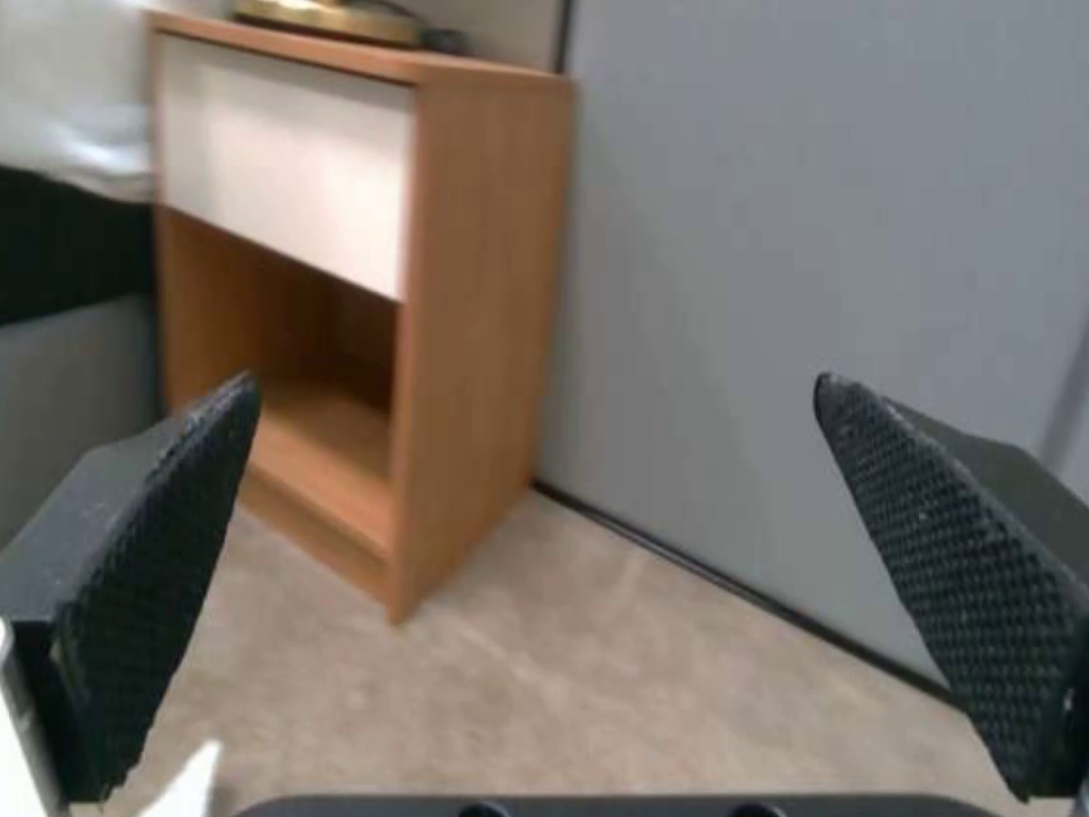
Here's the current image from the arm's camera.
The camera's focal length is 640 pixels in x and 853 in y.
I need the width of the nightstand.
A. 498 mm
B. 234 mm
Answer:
A.
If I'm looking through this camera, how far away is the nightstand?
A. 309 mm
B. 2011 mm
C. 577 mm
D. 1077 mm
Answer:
C.
